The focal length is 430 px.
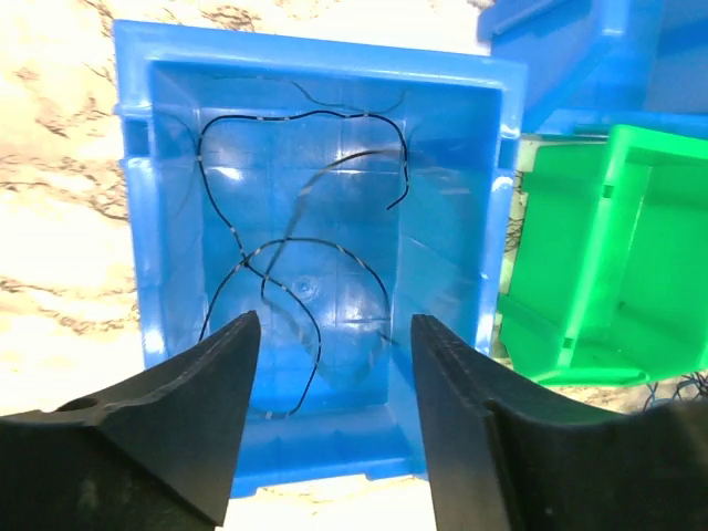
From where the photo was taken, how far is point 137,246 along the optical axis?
0.507ft

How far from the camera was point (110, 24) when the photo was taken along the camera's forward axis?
228mm

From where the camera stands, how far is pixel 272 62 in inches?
5.87

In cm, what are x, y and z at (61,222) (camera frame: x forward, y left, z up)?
(24.6, 17.0, 2.7)

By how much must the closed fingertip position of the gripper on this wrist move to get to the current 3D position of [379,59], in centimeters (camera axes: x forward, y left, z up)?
(0.8, -1.5, 9.6)

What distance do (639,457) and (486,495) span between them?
0.04m

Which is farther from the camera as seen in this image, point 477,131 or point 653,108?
point 653,108

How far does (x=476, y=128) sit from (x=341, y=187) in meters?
0.10

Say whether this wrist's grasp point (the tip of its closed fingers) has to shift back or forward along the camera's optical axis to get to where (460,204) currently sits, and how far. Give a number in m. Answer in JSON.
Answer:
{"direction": "forward", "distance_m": 0.058}

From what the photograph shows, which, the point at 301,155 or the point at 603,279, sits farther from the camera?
the point at 603,279

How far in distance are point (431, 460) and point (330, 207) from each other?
0.614ft

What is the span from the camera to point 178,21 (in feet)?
0.77

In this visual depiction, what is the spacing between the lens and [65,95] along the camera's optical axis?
23.1 centimetres

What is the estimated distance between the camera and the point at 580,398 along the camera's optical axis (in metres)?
0.37

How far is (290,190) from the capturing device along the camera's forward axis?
268 millimetres

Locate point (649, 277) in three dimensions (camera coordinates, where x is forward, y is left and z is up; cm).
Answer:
(32.2, -22.0, -0.5)

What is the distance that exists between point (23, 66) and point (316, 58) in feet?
0.58

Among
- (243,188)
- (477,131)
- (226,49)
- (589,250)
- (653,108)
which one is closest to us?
(226,49)

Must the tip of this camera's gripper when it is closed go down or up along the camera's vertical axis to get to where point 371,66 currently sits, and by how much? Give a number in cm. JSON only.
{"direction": "up", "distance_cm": 9.3}

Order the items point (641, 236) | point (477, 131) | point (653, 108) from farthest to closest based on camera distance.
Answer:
1. point (641, 236)
2. point (653, 108)
3. point (477, 131)

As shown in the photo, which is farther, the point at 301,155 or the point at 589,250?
the point at 301,155

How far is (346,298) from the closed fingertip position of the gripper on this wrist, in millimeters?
146

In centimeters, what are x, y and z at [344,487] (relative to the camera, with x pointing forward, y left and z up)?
(33.9, 1.0, -17.0)

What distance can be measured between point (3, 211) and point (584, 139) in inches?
13.37

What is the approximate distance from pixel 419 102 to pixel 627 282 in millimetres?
240

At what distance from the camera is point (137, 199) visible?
15.1 cm

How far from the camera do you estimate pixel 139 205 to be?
15.1 centimetres
